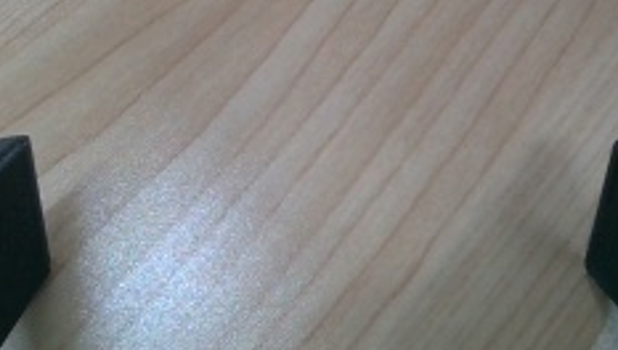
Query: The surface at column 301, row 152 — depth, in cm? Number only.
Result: 11.0
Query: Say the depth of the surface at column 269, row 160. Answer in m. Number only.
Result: 0.109
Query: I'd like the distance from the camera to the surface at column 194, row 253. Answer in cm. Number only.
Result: 10.1
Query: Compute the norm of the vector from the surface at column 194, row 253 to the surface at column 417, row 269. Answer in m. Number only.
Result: 0.039
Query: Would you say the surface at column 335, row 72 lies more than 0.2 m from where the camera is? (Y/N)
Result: N.
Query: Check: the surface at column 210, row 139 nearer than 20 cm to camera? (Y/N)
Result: Y.
